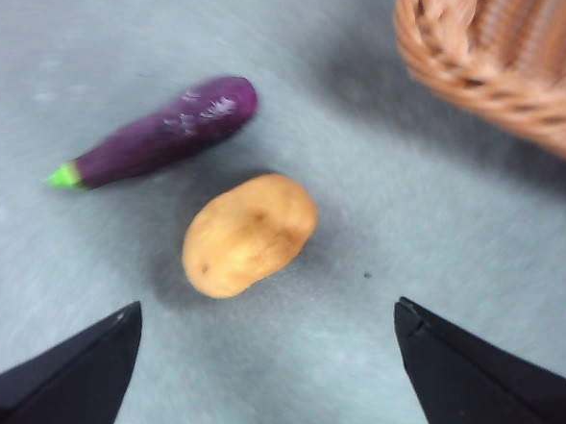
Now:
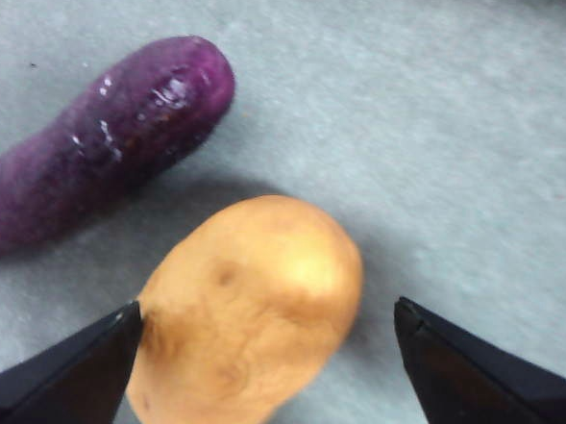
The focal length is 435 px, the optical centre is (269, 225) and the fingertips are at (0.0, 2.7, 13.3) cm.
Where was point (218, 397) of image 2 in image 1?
[248, 270]
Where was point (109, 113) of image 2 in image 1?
[186, 110]
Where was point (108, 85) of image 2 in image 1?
[188, 94]
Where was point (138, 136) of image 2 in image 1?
[201, 125]
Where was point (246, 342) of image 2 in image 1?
[267, 247]
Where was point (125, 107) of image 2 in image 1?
[196, 108]
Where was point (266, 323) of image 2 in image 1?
[278, 240]
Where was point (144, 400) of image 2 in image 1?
[203, 267]
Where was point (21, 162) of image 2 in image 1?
[135, 129]
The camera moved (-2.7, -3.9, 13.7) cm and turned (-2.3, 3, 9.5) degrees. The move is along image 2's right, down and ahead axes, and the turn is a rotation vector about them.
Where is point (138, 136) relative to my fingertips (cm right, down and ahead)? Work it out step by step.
Same point in image 1: (201, 125)
Lens distortion: small
Corrected for the turn = (201, 125) rotated by (2.3, -3, -9.5) degrees = (159, 120)
Shift in x = 159 - 138 = 21 px
Pixels from centre = 159 - 269 = -110 px
Depth = (focal length * move right - pixels from centre * move ahead) / shift = (435 * (-2.7) - (-110) * 13.7) / 21 = (-1174.5 - (-1507)) / 21 = 332.5 / 21 = 15.8 cm
Right of the camera = (x - centre x) * depth / focal length = (138 - 269) * 15.8 / 435 = -4.8 cm
Down from the camera = (y - centre y) * depth / focal length = (136 - 225) * 15.8 / 435 = -3.2 cm
Offset = (right, down, depth) - fingertips = (-4.8, -3.2, 15.8) - (0.0, 2.7, 13.3) = (-4.8, -5.9, 2.5) cm
Between the fingers? no
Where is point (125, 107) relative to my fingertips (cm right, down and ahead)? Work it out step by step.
Same point in image 1: (196, 108)
Lens distortion: small
Corrected for the turn = (196, 108) rotated by (2.3, -3, -9.5) degrees = (151, 104)
Shift in x = 151 - 125 = 26 px
Pixels from centre = 151 - 269 = -118 px
Depth = (focal length * move right - pixels from centre * move ahead) / shift = (435 * (-2.7) - (-118) * 13.7) / 26 = (-1174.5 - (-1616.6)) / 26 = 442.1 / 26 = 17.0 cm
Right of the camera = (x - centre x) * depth / focal length = (125 - 269) * 17.0 / 435 = -5.6 cm
Down from the camera = (y - centre y) * depth / focal length = (107 - 225) * 17.0 / 435 = -4.6 cm
Offset = (right, down, depth) - fingertips = (-5.6, -4.6, 17.0) - (0.0, 2.7, 13.3) = (-5.6, -7.3, 3.7) cm
Between the fingers? no
